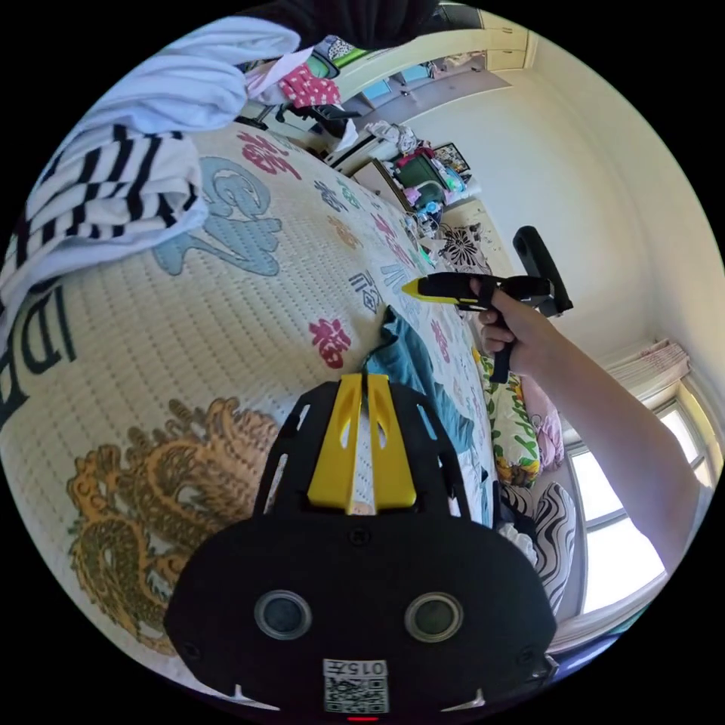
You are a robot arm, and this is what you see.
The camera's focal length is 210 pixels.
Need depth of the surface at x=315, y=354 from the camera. 159 mm from the camera.
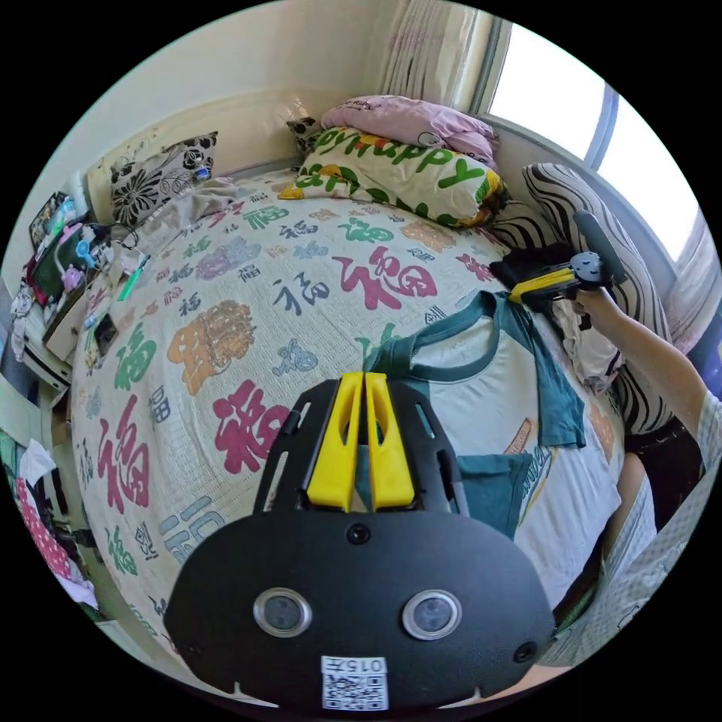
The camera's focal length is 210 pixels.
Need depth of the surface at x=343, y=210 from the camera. 570 mm from the camera.
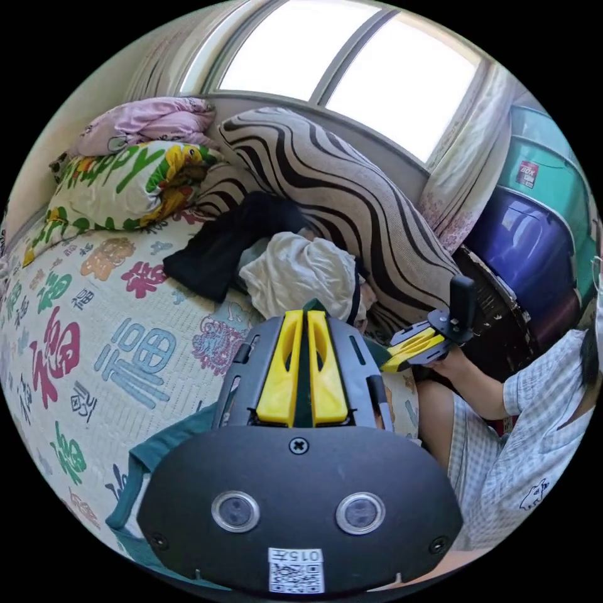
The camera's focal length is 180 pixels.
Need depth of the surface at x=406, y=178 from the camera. 566 mm from the camera.
